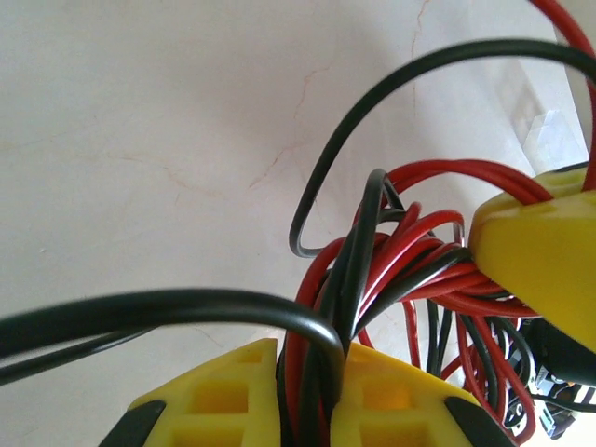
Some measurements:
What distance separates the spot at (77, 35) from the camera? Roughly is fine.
About 0.16 metres from the camera.
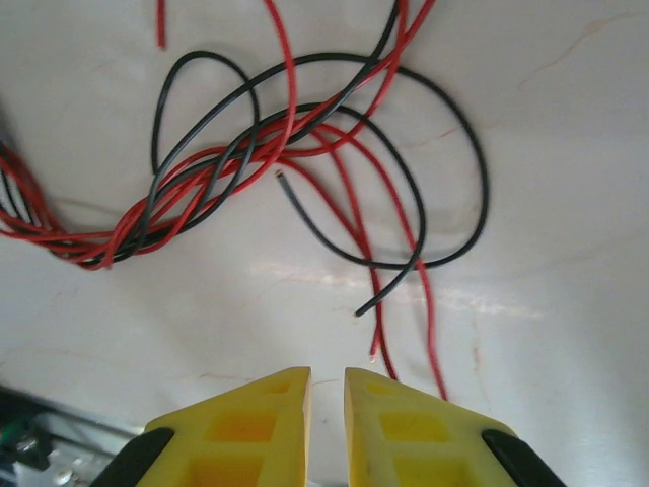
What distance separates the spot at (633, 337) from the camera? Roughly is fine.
About 0.17 metres from the camera.
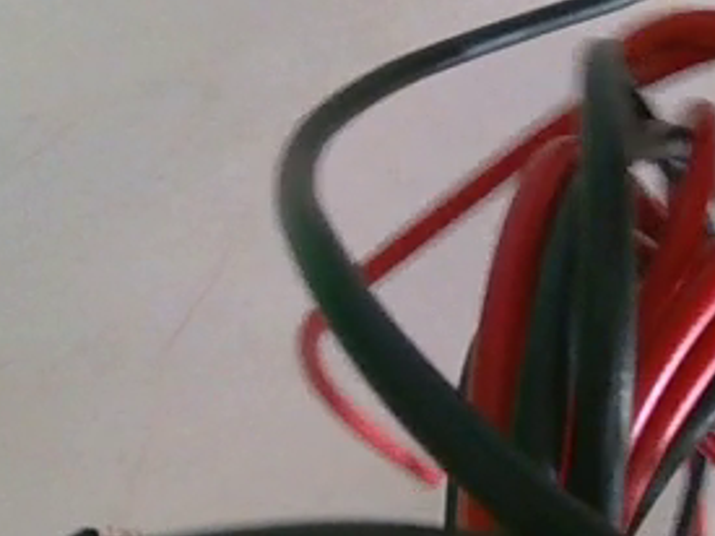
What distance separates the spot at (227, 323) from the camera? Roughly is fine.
About 0.22 metres from the camera.
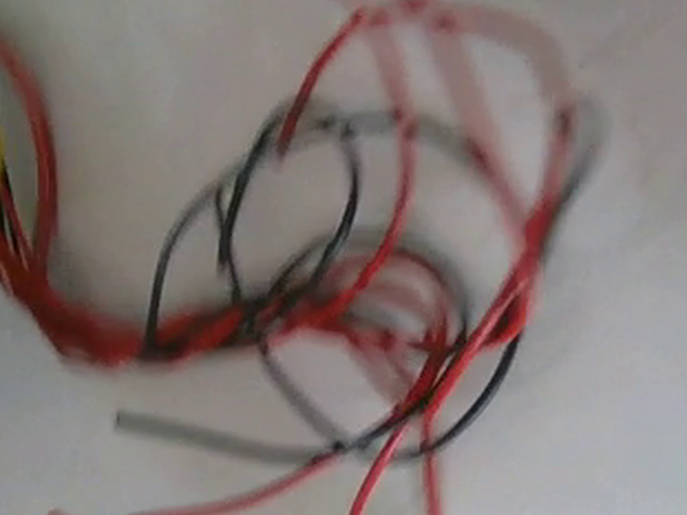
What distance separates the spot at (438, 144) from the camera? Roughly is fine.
About 0.26 metres from the camera.
